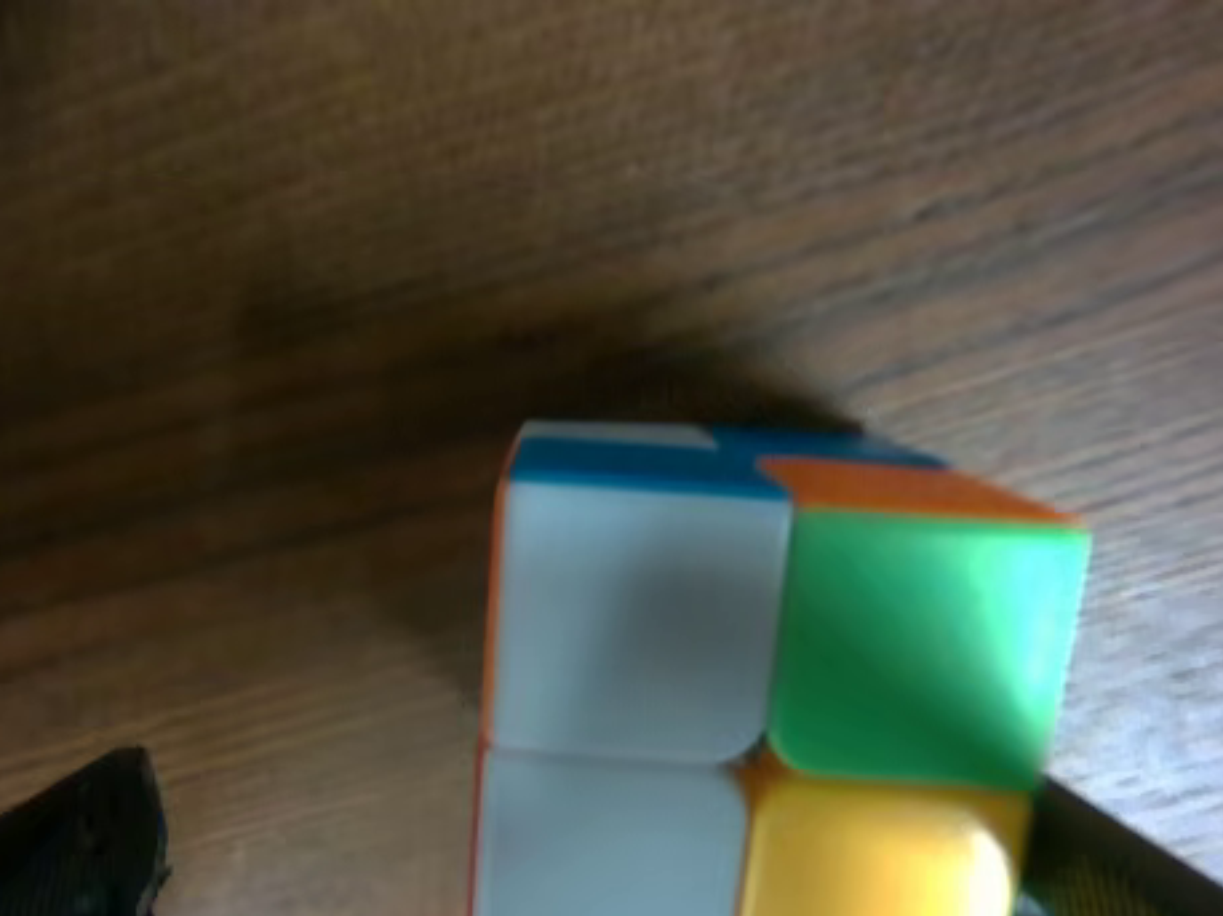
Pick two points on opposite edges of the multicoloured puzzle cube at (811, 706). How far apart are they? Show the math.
Real size ≈ 5.2 cm
Endpoints: (483, 686), (1054, 722)
Apparent size = √((1054 − 483)² + (722 − 686)²) = 572 px
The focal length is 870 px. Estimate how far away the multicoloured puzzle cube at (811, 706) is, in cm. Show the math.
Depth = focal length × real size / apparent size = 870 × 5.2 / 572 = 7.9 cm
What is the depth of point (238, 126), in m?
0.117
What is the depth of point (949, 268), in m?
0.116
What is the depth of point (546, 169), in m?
0.116
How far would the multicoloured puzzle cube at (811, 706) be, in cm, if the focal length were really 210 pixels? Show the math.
Depth = focal length × real size / apparent size = 210 × 5.2 / 572 = 1.9 cm
